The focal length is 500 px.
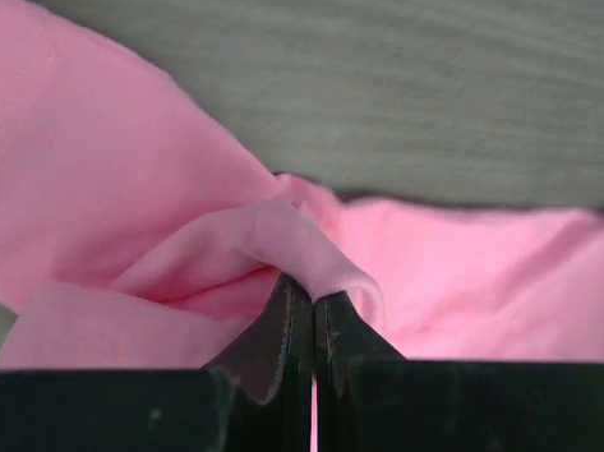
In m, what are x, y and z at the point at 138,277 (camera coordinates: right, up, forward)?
(-0.056, -0.018, 0.176)

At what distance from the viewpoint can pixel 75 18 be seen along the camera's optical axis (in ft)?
0.506

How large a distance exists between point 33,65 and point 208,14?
0.185 ft

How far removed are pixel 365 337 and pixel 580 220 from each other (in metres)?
0.230

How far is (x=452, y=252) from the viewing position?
24.1cm

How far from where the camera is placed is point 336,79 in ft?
0.631

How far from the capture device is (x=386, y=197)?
0.719ft

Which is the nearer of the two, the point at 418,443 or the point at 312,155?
the point at 418,443

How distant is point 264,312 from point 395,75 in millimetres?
130

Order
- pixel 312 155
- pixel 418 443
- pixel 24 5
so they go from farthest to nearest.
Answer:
1. pixel 312 155
2. pixel 24 5
3. pixel 418 443

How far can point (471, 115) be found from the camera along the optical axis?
0.222 metres

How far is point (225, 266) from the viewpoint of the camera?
6.63 inches

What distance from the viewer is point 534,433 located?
0.031 meters

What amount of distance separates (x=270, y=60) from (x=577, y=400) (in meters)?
0.167

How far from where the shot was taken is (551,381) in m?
0.033

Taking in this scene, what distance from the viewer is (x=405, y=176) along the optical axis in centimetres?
21.9

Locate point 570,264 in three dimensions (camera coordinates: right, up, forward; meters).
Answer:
(0.150, -0.022, 0.273)

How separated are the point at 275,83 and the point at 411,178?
76mm

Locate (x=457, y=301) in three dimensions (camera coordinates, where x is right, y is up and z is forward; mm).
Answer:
(79, -39, 252)

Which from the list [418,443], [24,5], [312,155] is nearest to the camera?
[418,443]

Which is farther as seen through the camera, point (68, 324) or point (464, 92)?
point (464, 92)

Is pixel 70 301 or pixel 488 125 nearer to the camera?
pixel 70 301

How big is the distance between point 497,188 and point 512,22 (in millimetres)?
76
